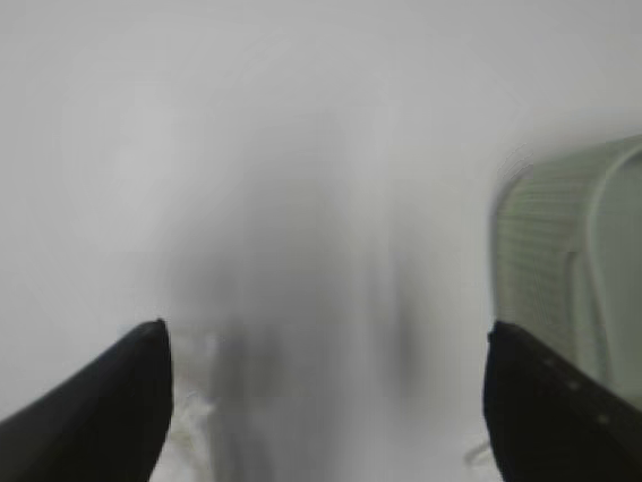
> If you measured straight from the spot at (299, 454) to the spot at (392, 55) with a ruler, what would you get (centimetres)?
20.0 cm.
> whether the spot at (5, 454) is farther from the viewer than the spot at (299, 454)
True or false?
False.
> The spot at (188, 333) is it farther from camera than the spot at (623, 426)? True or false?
True.
